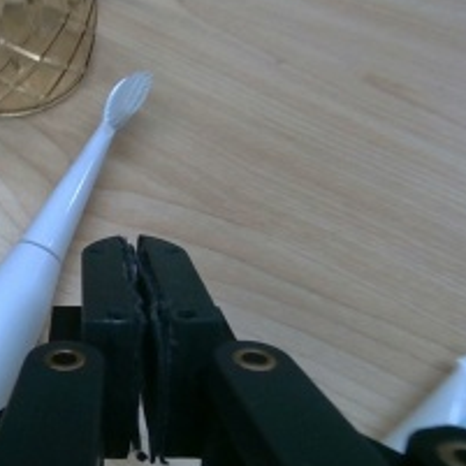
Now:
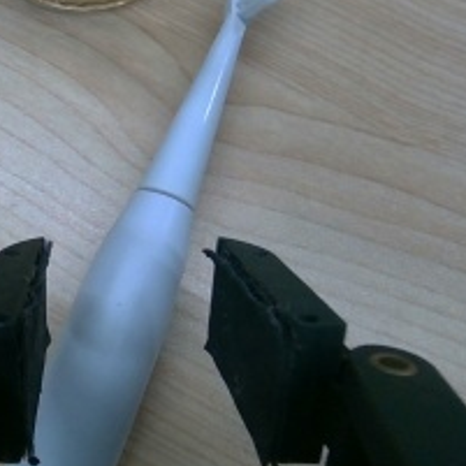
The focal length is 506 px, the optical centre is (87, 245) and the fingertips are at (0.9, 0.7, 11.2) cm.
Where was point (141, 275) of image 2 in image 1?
[10, 306]
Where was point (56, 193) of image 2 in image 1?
out of view
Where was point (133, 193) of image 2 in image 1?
[14, 245]
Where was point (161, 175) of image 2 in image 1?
[37, 231]
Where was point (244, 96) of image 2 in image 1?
[116, 183]
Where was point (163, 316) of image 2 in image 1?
[25, 336]
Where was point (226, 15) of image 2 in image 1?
[100, 122]
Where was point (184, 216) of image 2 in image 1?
[52, 265]
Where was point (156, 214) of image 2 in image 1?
[30, 261]
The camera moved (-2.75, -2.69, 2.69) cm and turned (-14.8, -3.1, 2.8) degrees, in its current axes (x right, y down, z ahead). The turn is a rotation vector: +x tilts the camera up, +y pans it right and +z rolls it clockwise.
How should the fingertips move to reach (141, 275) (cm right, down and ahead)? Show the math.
In image 1: (10, 306)
Lens distortion: small
Without the rotation = (10, 306) rotated by (14.8, 3.1, -2.8) degrees = (38, 178)
Parallax in x = 38 - 141 = -103 px
Pixels from centre = 38 - 87 = -49 px
Depth = (focal length × move right - pixels from centre × move ahead) / parallax = (506 × (-2.75) - (-49) × 2.69) / (-103) = (-1391.5 - (-131.81)) / (-103) = -1259.69 / (-103) = 12.2 cm
Right of the camera = (x - centre x) × depth / focal length = (141 - 87) × 12.2 / 506 = 1.3 cm
Down from the camera = (y - centre y) × depth / focal length = (275 - 245) × 12.2 / 506 = 0.7 cm
From the fingertips = (right, down, depth) - fingertips = (1.3, 0.7, 12.2) - (0.9, 0.7, 11.2) = (0.4, 0.0, 1.0) cm
Between the fingers? maybe
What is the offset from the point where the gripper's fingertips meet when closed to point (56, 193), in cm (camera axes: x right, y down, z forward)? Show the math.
In image 1: out of view, so can't triangulate
Estimated depth ≈ 14.8 cm
Right of the camera = (x - centre x) × depth / focal length = (56 - 87) × 14.8 / 506 = -0.9 cm
Down from the camera = (y - centre y) × depth / focal length = (193 - 245) × 14.8 / 506 = -1.5 cm
From the fingertips = (right, down, depth) - fingertips = (-0.9, -1.5, 14.8) - (0.9, 0.7, 11.2) = (-1.8, -2.2, 3.6) cm
Between the fingers? no
